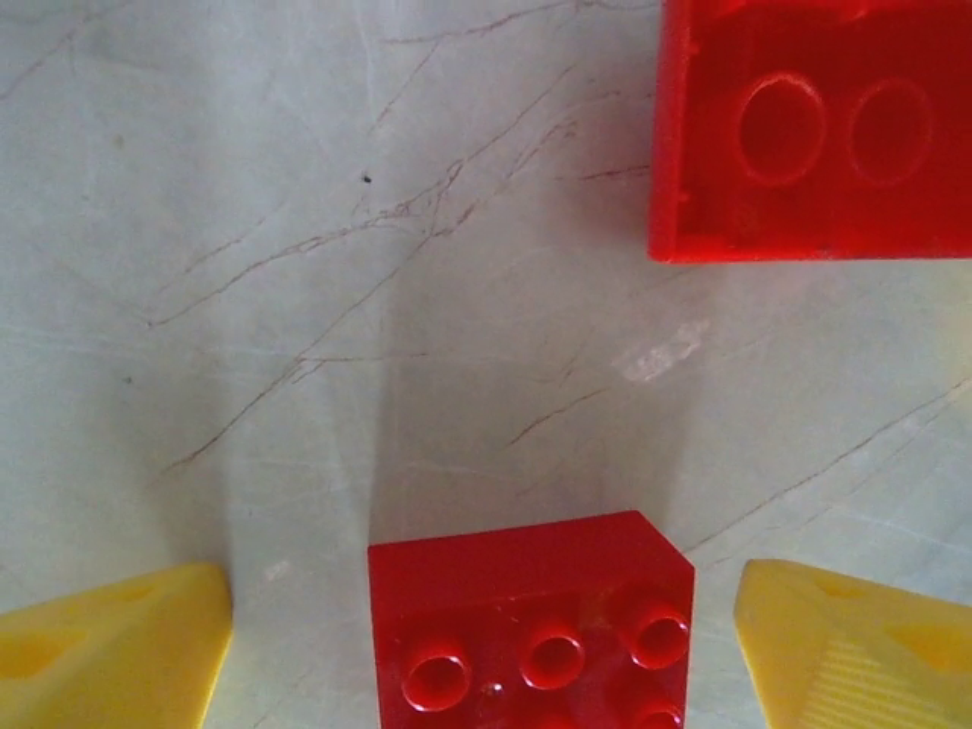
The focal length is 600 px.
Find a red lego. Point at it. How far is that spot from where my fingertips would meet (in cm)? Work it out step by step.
Where the fingertips would meet: at (482, 592), depth ≈ 9.3 cm
Red lego: at (552, 626), depth ≈ 8.1 cm
Forward = object depth - fingertip depth = 8.1 - 9.3 = -1.2 cm
Right of the fingertips ≈ 0.9 cm
Down from the fingertips ≈ 0.0 cm
Total distance = √(forward² + right² + down²) = √((-1.2)² + 0.9² + 0.0²) = 1.5 cm
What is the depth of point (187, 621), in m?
0.081
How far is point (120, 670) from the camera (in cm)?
6.7
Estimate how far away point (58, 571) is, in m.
0.087
